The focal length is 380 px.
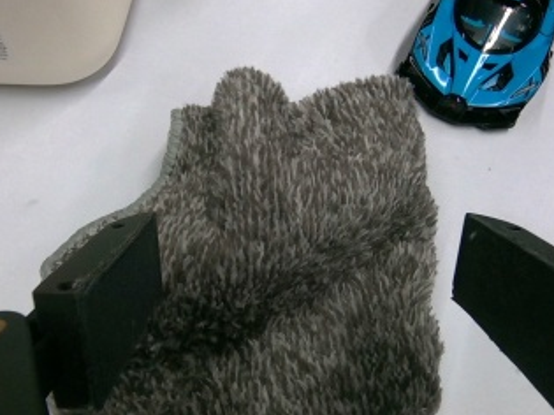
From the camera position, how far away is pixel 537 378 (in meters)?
0.073

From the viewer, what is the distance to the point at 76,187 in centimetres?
17.3

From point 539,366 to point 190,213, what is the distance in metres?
0.099

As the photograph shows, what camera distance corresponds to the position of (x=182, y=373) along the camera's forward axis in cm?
11.2

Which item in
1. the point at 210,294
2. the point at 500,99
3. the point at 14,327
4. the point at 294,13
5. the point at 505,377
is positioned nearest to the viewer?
the point at 14,327

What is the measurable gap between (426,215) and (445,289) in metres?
0.041

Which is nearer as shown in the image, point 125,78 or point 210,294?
point 210,294

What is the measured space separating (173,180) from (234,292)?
5.8 cm

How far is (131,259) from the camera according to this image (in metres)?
0.077

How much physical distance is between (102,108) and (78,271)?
0.149 metres

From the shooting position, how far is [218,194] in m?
0.124

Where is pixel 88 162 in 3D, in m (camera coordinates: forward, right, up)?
(0.178, -0.088, 0.021)

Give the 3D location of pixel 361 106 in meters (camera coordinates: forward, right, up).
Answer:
(0.145, 0.032, 0.038)

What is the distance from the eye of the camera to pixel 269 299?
0.114 metres

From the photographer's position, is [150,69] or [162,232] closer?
[162,232]

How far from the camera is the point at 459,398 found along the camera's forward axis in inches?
5.81

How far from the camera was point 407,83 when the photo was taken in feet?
0.500
